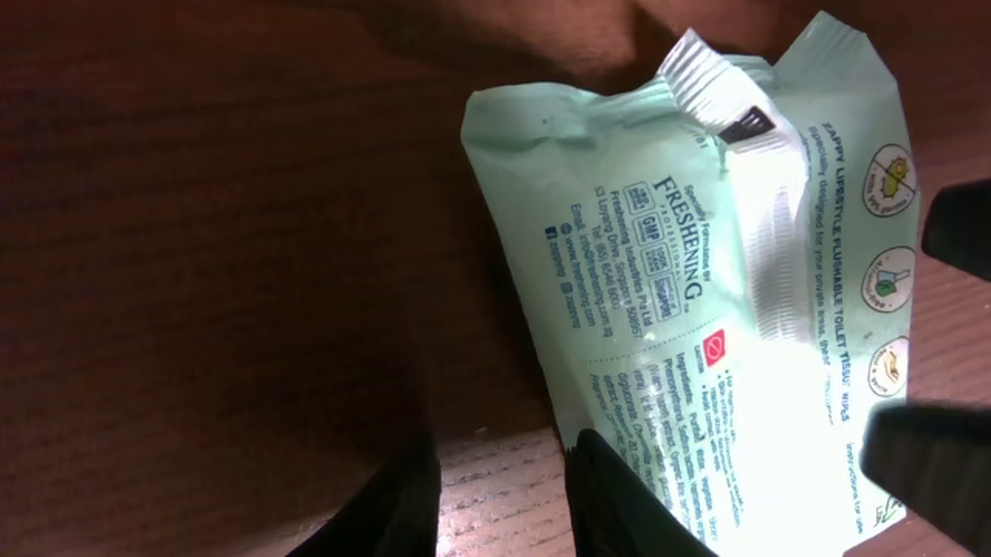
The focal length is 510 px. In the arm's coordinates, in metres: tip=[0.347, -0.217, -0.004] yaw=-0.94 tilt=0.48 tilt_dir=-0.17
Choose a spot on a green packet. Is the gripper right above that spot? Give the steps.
Green packet: at (700, 198)
Where the gripper would land: (483, 443)
Gap right in the picture ~ 0.033 m
Gap up in the picture ~ 0.049 m
Picture right, in the arm's axes = (cos(yaw), sin(yaw)) = (cos(-0.94), sin(-0.94)) = (0.590, -0.808)
Picture up, in the arm's axes = (-sin(yaw), cos(yaw)) = (0.808, 0.590)
Move = gap right * picture right + gap up * picture up = 0.033 * (0.590, -0.808) + 0.049 * (0.808, 0.590) = (0.059, 0.002) m
Target = tip + move = (0.347, -0.217) + (0.059, 0.002) = (0.406, -0.215) m
Length of the move = sqrt(0.059**2 + 0.002**2) = 0.059 m
Lined up (within 0.02 m)? 0.059 >= 0.02, so no
